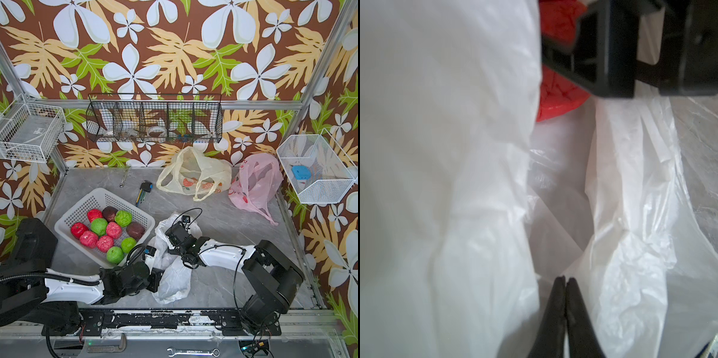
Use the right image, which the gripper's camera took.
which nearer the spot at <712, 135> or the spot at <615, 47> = the spot at <615, 47>
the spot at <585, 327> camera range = 6.4 centimeters
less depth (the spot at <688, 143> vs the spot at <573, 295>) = the spot at <573, 295>
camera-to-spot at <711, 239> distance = 18.8 centimeters
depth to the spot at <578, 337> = 6.1 centimeters
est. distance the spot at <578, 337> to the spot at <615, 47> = 10.2 centimeters
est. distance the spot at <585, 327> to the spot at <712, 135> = 30.2 centimeters
